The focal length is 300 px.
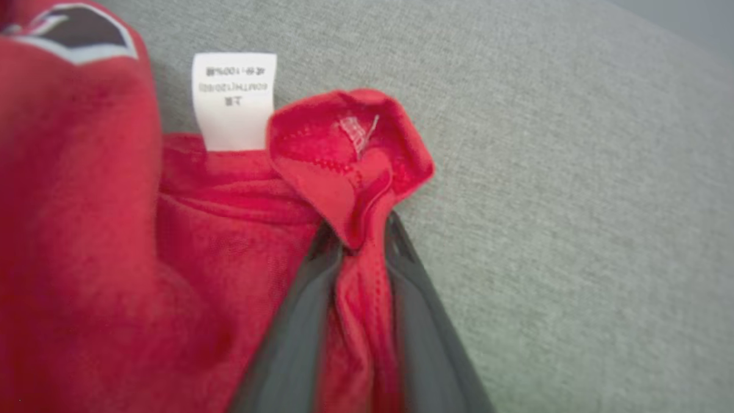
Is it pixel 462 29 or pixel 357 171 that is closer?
pixel 357 171

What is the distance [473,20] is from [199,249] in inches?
5.81

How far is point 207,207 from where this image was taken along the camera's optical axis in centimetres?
8.7

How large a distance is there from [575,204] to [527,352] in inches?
2.21

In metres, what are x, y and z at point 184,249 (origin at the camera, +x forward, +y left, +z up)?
(0.084, 0.052, -0.012)

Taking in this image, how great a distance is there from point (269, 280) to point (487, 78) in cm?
11.4

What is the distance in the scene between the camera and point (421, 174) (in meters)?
0.096

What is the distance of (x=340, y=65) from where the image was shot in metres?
0.113

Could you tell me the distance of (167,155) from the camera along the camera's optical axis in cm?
9.1

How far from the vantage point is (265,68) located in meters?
0.086

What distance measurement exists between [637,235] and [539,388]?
0.069 m

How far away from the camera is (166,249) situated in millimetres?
83

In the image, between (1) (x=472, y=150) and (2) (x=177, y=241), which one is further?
(1) (x=472, y=150)

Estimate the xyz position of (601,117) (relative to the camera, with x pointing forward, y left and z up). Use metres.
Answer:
(0.125, -0.101, 0.038)

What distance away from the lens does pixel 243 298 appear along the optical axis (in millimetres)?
82

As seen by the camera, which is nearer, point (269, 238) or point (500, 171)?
point (269, 238)

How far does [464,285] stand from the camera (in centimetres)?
9.3

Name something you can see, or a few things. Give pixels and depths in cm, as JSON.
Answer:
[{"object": "garment", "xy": [346, 159], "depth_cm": 9.5}, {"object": "white care label", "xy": [234, 99], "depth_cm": 8.5}]
